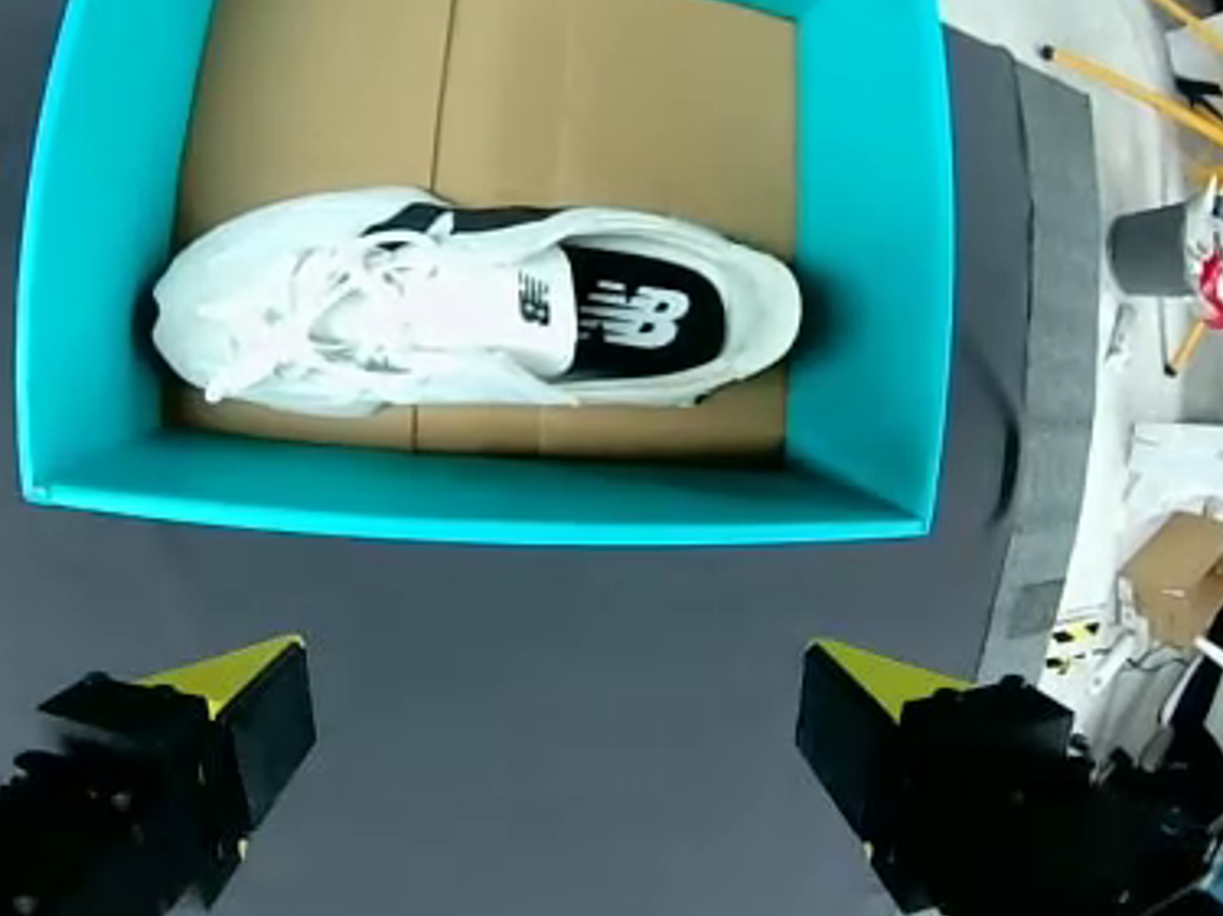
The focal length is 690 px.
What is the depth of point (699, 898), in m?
0.425
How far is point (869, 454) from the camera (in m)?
0.304
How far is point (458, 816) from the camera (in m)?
0.386
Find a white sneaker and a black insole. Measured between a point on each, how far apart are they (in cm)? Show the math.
White sneaker: pixel (347, 301), depth ≈ 26.5 cm
Black insole: pixel (650, 314), depth ≈ 31.7 cm
Gap across the image ≈ 12.8 cm
Depth gap = 31.7 − 26.5 = 5.2 cm
Distance = √(gap across the image² + depth gap²) = √(12.8² + 5.2²) = 13.8 cm
